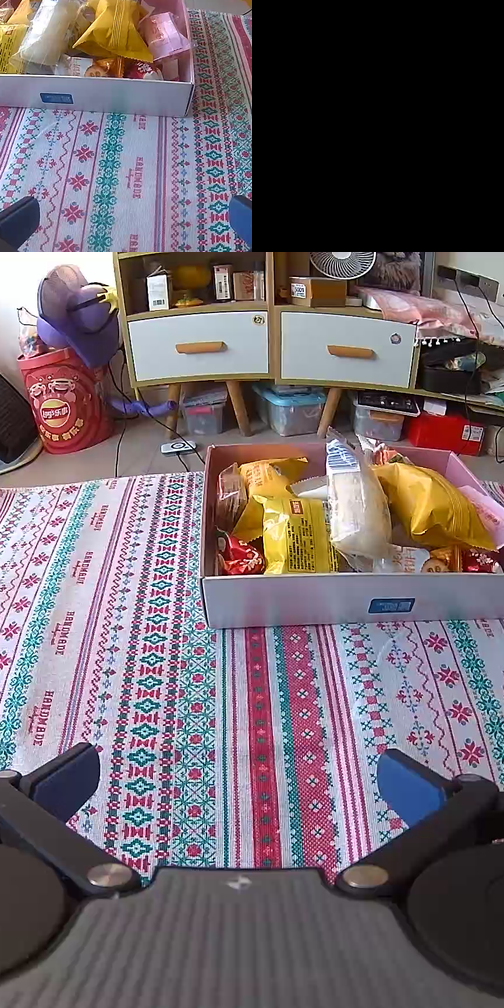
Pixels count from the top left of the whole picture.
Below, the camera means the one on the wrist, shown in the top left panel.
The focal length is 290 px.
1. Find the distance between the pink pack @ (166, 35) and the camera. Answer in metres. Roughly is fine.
0.27 m
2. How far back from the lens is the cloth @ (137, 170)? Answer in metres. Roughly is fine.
0.25 m
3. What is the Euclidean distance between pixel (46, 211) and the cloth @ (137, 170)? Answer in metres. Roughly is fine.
0.08 m
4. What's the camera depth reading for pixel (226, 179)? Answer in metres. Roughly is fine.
0.24 m
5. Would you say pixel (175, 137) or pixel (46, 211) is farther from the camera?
pixel (175, 137)
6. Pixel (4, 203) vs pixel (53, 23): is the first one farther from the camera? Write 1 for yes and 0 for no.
0
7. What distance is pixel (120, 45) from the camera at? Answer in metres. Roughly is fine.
0.26 m
